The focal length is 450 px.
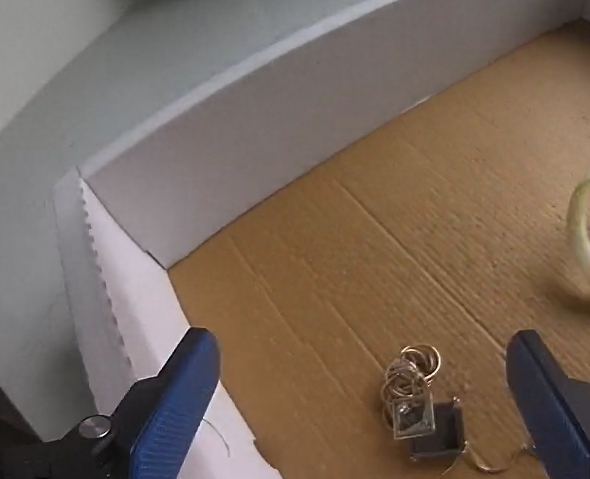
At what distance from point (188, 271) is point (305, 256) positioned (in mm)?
79

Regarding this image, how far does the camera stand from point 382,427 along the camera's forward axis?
0.198m

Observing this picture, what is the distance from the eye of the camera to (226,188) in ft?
0.903

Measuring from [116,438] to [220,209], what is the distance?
0.213m

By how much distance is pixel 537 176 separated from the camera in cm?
25.0

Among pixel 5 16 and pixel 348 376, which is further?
pixel 5 16

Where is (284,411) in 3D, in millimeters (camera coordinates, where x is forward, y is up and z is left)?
(217, -87, 7)

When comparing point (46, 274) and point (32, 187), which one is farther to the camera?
point (32, 187)

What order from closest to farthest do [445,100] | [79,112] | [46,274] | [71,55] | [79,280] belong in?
[79,280] < [445,100] < [46,274] < [79,112] < [71,55]

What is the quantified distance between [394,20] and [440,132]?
0.085 m

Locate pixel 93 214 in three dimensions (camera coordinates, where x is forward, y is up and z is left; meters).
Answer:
(0.210, 0.011, 0.101)

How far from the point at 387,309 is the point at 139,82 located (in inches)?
16.10

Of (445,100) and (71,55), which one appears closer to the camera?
(445,100)

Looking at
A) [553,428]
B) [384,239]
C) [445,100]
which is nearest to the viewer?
[553,428]

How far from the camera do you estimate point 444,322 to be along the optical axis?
0.218m

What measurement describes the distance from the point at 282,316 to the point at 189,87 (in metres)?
0.294

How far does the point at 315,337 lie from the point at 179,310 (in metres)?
0.084

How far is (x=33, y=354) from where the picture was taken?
29.9 cm

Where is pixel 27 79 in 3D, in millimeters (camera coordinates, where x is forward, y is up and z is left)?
(572, 233, 420)

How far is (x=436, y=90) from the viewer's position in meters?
0.310

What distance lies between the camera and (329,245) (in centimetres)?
26.6

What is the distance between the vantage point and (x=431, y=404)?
7.67 inches

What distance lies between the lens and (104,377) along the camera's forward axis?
0.146 meters
